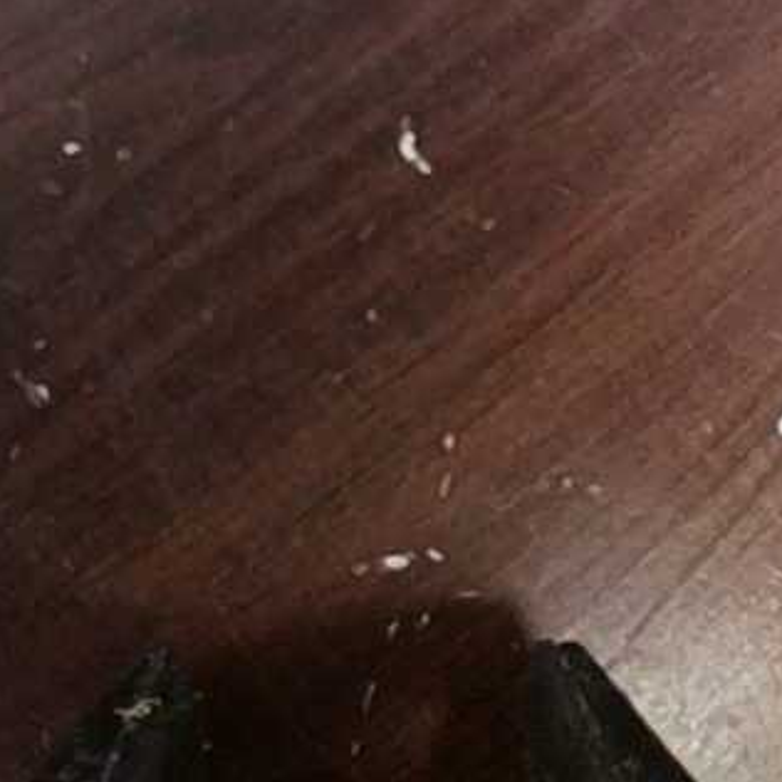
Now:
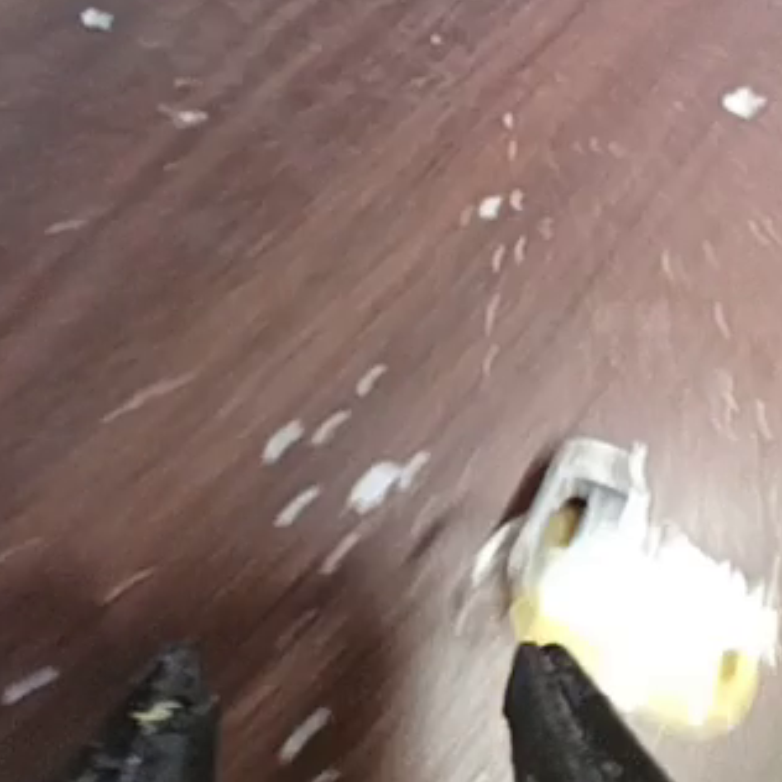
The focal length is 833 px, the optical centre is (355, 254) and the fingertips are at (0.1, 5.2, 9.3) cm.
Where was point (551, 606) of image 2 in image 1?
out of view
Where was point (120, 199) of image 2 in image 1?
out of view
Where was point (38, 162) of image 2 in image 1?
out of view
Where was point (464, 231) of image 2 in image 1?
[355, 589]
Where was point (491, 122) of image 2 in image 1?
[425, 443]
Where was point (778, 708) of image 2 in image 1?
out of view
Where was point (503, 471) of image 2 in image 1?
out of view
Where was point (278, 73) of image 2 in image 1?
[156, 345]
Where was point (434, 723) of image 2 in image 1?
out of view
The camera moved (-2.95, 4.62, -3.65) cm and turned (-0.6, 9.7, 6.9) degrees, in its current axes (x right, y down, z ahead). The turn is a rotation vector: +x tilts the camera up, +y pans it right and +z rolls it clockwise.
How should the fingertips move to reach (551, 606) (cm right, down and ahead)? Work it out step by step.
In image 1: out of view, so can't triangulate
Depth ≈ 12.1 cm
Right of the camera ≈ 3.1 cm
Down from the camera ≈ 5.5 cm
From the fingertips = (right, down, depth) − fingertips = (3.1, 5.5, 12.1) − (0.1, 5.2, 9.3) = (3.0, 0.3, 2.8) cm
If I closed now, would that point be between the fingertips? no
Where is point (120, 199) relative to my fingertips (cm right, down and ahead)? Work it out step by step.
In image 1: out of view, so can't triangulate
Depth ≈ 12.9 cm
Right of the camera ≈ -3.8 cm
Down from the camera ≈ -0.9 cm
From the fingertips = (right, down, depth) − fingertips = (-3.8, -0.9, 12.9) − (0.1, 5.2, 9.3) = (-3.9, -6.1, 3.6) cm
If I closed now, would that point be between the fingertips? no
